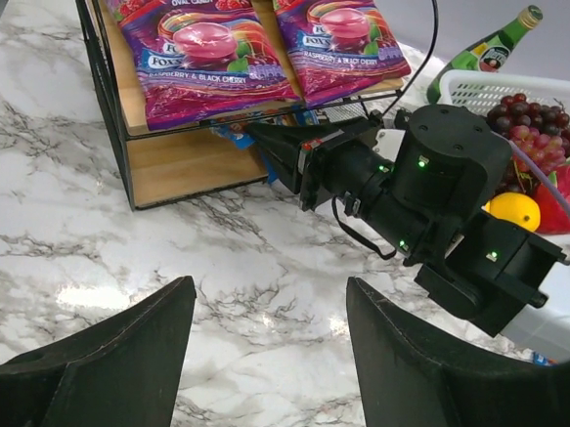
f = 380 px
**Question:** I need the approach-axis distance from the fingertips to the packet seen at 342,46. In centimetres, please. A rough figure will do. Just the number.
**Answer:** 28

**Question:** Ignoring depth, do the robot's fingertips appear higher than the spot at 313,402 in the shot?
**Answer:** yes

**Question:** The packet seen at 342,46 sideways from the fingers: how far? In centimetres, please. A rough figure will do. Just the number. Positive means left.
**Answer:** -6

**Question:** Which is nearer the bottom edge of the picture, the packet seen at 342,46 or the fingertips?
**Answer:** the fingertips

